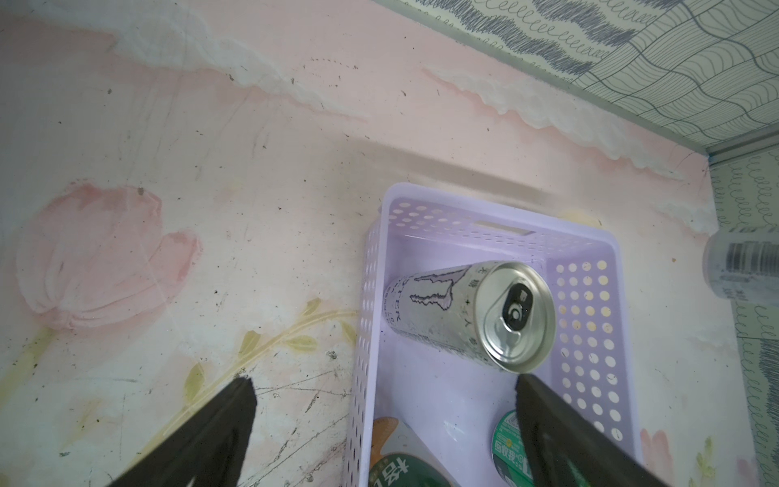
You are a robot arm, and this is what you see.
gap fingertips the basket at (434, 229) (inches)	7.7
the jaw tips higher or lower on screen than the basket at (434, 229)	lower
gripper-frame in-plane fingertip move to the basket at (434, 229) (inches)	right: 2.0, down: 1.2
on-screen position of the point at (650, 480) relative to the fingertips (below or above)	below
